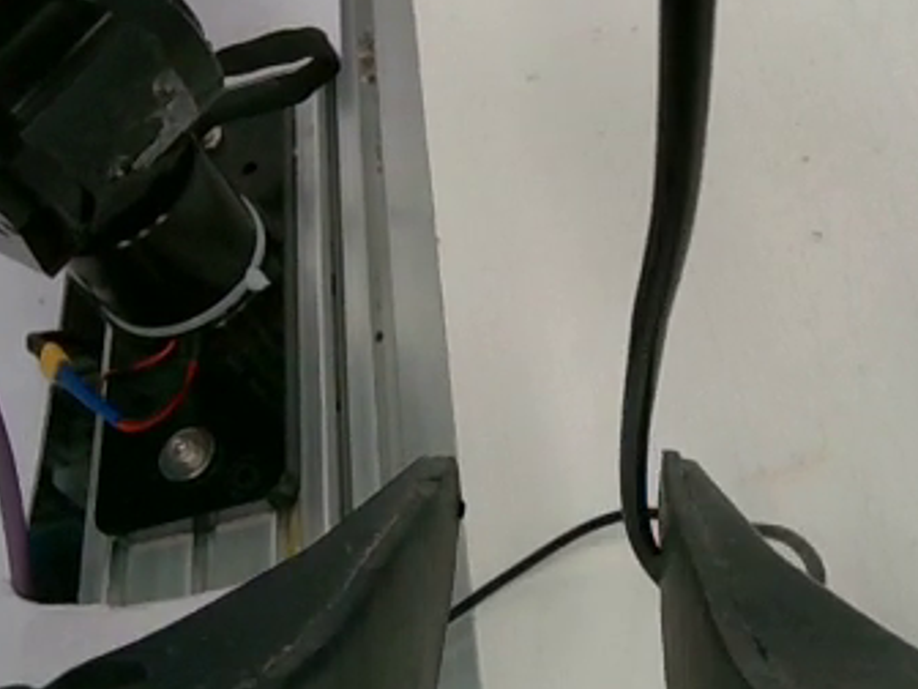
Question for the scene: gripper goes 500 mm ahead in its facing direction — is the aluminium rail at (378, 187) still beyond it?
No

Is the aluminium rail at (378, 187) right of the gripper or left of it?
Left

